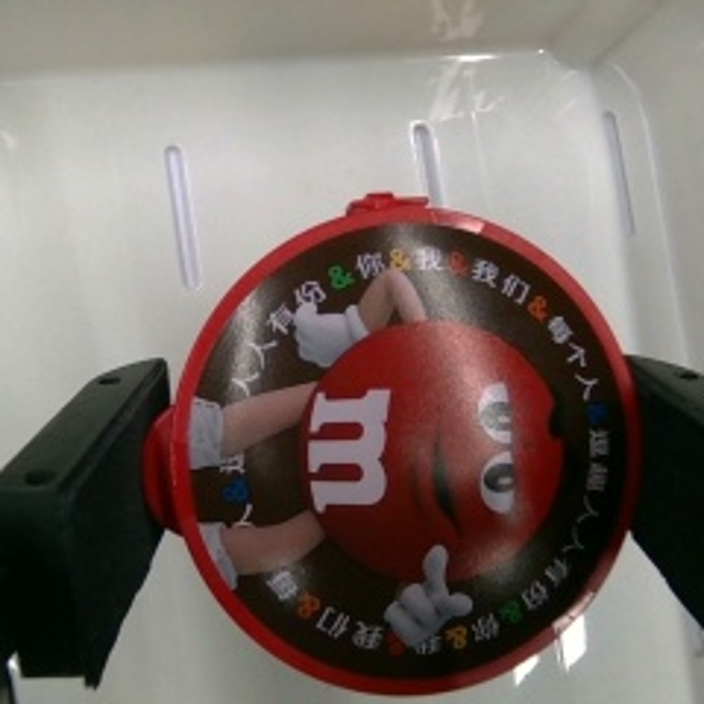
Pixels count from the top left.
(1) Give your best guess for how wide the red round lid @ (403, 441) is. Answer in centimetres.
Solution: Approximately 5.4cm.
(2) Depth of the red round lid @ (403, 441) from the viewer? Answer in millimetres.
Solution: It's about 70mm away.
